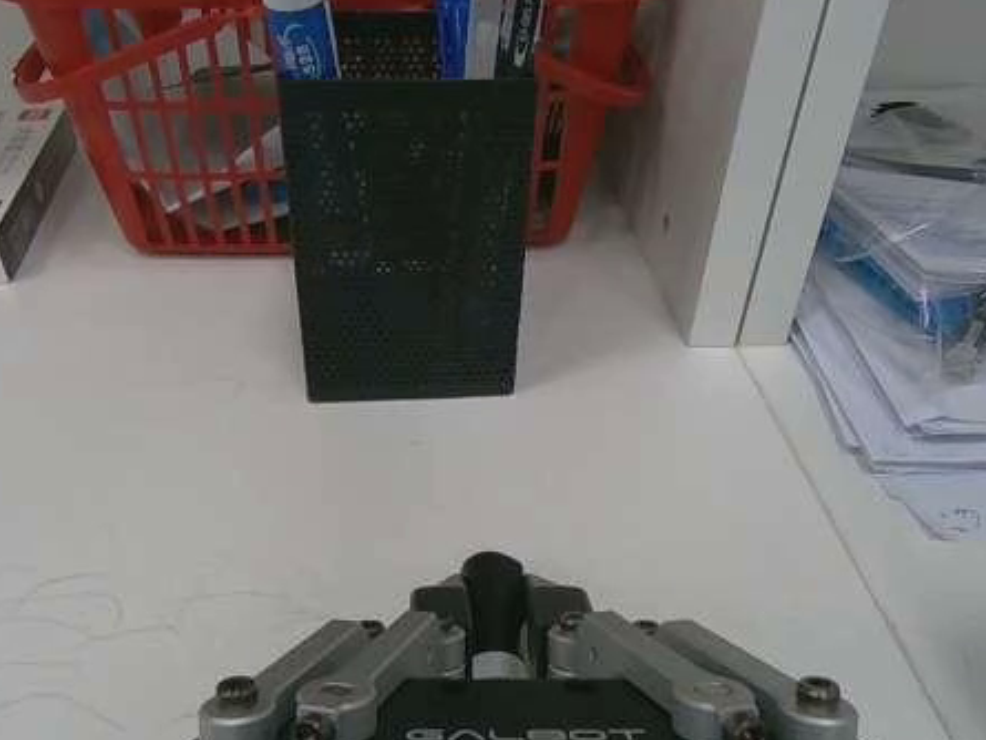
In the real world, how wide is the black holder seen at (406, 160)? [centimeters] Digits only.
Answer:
7.0
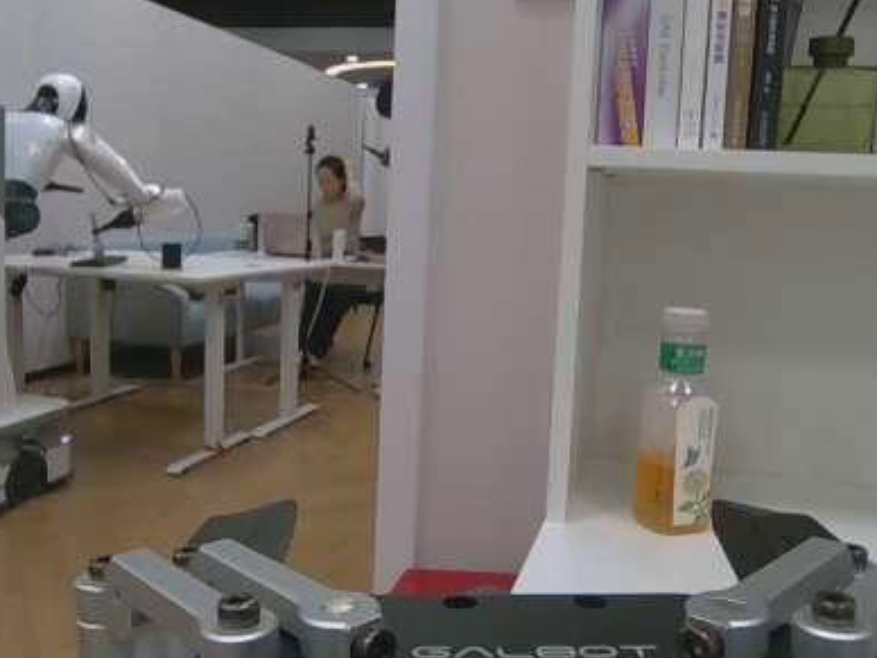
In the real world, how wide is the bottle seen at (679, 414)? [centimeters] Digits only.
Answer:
6.4
